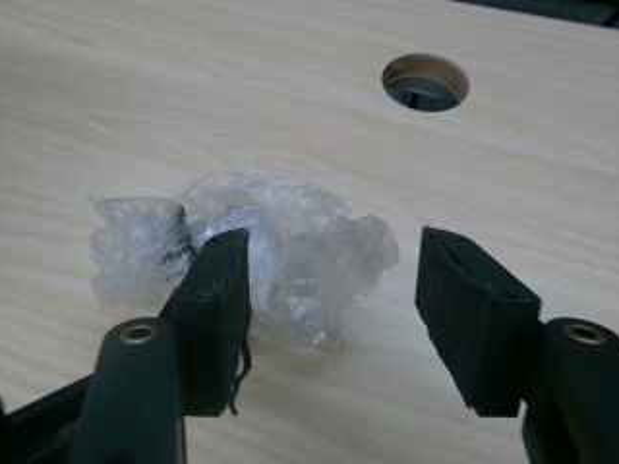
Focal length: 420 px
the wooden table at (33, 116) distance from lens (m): 0.232
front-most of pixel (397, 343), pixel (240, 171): pixel (397, 343)
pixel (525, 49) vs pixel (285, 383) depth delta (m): 0.101
